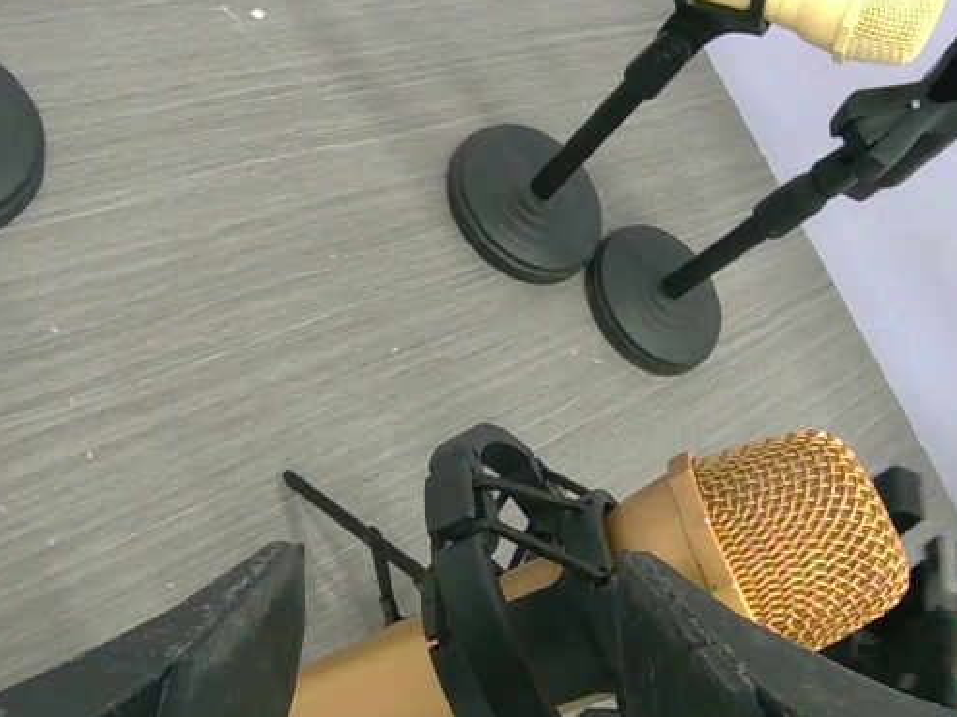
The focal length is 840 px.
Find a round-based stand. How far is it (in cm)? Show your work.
Position in the image: (530, 234)
Endpoints: (464, 141), (580, 266)
Size in the image = √((580 − 464)² + (266 − 141)²) = 171 px
Real size ≈ 10.7 cm
Distance from the camera = focal length × real size ÷ size in the image = 840 × 10.7 ÷ 171 = 52.6 cm
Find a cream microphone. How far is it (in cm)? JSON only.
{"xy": [764, 522], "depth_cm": 16.0}
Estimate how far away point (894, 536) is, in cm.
16.7
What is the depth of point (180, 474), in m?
0.400
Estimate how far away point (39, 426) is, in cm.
37.7
